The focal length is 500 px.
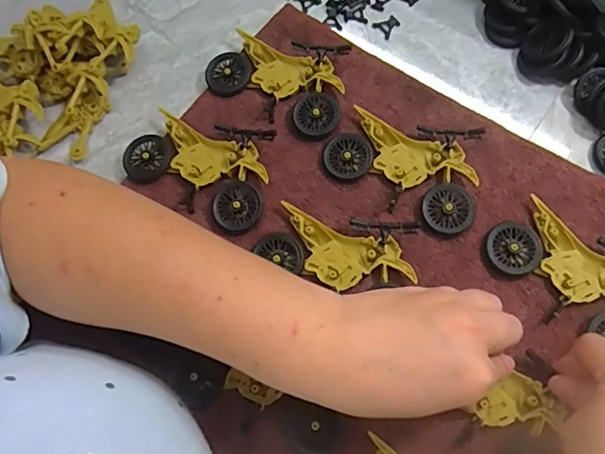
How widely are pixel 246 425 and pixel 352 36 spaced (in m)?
0.32

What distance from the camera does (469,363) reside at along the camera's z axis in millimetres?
248

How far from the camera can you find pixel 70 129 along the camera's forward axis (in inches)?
16.29

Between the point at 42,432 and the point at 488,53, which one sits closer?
the point at 42,432

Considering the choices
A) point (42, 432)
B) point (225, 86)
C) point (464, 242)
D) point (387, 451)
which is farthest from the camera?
point (225, 86)

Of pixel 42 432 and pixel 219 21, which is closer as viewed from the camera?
pixel 42 432

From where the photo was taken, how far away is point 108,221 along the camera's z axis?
264mm

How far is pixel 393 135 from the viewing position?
0.38m

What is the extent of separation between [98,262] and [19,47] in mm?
255

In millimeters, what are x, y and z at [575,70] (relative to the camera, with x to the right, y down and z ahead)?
(216, -124, 378)

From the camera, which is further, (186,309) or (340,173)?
(340,173)

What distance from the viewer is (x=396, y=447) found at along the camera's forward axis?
31.7 centimetres

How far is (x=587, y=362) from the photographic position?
0.931 ft

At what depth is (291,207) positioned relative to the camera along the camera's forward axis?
0.36 metres

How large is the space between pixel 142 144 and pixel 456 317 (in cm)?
26.7

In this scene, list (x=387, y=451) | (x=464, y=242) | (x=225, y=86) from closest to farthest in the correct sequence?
(x=387, y=451) → (x=464, y=242) → (x=225, y=86)

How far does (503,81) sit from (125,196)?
1.011 ft

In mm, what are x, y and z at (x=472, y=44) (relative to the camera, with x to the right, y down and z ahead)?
(146, -157, 413)

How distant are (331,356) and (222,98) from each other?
245 millimetres

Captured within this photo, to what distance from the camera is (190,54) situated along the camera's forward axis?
1.411ft

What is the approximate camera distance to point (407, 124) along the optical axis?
391 millimetres

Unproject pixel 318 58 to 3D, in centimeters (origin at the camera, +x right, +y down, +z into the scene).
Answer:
(1.3, -13.8, 39.8)

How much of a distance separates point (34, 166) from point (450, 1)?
14.13 inches
